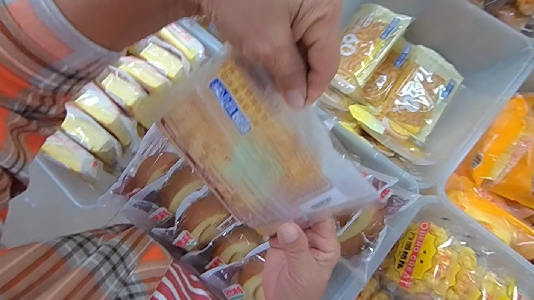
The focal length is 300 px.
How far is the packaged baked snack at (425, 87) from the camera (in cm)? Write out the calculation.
Edges: (441, 55), (399, 135)
Real span ≈ 15.6 cm
Apparent span = sqrt((441 - 399)^2 + (135 - 55)^2) = 90 px
Distance = focal length * real span / apparent span = 300 * 15.6 / 90 = 52.0 cm
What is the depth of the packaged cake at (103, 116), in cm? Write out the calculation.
Edges: (80, 90), (138, 142)
Real span ≈ 11.1 cm
Apparent span = sqrt((138 - 80)^2 + (142 - 90)^2) = 78 px
Distance = focal length * real span / apparent span = 300 * 11.1 / 78 = 42.7 cm
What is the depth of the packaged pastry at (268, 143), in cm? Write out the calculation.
Edges: (207, 61), (331, 213)
Real span ≈ 15.0 cm
Apparent span = sqrt((331 - 207)^2 + (213 - 61)^2) = 196 px
Distance = focal length * real span / apparent span = 300 * 15.0 / 196 = 23.0 cm
